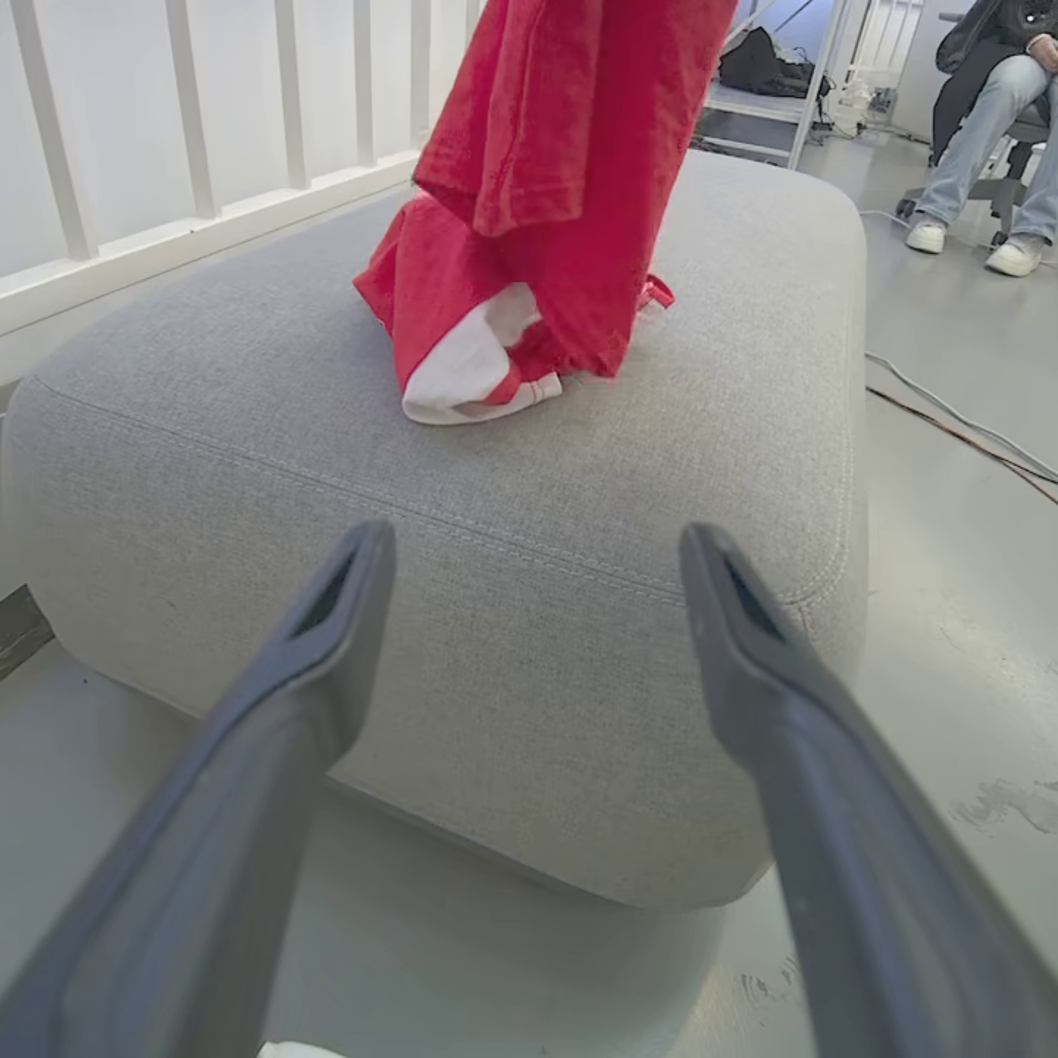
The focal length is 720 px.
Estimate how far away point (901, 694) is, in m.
0.712
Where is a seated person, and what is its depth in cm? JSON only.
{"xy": [1042, 74], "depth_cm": 181.9}
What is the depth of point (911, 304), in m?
1.674
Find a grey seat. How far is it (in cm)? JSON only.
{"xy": [454, 443], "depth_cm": 37.3}
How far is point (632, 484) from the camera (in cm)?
35.8
